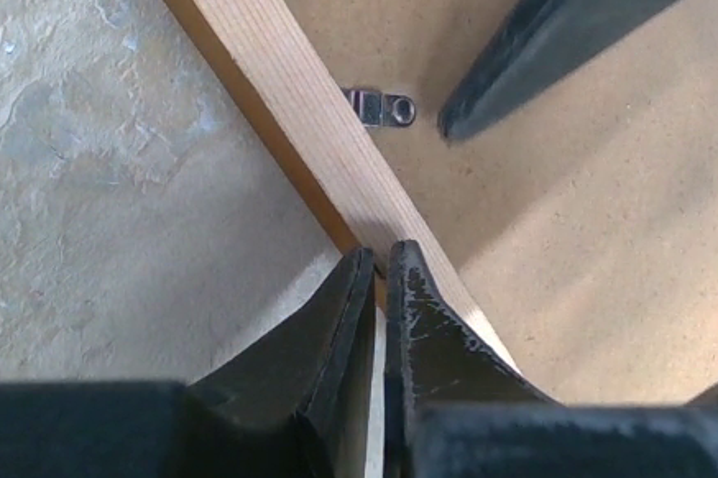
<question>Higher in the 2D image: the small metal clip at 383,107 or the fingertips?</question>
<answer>The small metal clip at 383,107.</answer>
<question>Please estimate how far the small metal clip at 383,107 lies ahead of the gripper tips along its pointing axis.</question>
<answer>30 mm.</answer>
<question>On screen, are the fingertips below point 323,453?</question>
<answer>No.</answer>
